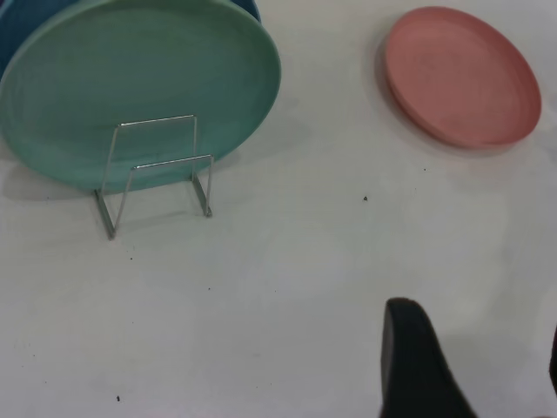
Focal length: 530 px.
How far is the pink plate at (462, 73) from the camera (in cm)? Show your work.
Actual size ≈ 19.6 cm
Edge pixels: (391, 29), (530, 133)
Size in the image = √((530 − 391)² + (133 − 29)²) = 174 px
Depth = focal length × actual size ÷ size in the image = 530 × 19.6 ÷ 174 = 59.7 cm
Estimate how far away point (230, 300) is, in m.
0.442
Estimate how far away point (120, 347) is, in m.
0.403
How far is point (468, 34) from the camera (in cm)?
65.9
